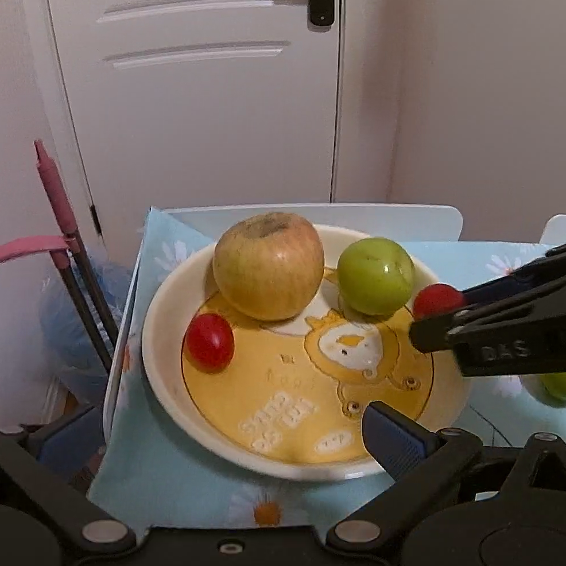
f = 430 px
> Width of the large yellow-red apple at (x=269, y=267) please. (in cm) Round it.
I'd estimate 7cm.
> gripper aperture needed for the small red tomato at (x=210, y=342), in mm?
I'd put it at 30mm.
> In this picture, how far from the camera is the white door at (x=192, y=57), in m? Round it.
I'd estimate 0.99m.
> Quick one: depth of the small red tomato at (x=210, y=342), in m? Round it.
I'd estimate 0.25m.
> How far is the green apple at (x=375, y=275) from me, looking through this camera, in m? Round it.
It's roughly 0.26m from the lens.
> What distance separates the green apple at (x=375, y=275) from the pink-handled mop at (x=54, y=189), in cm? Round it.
I get 34cm.
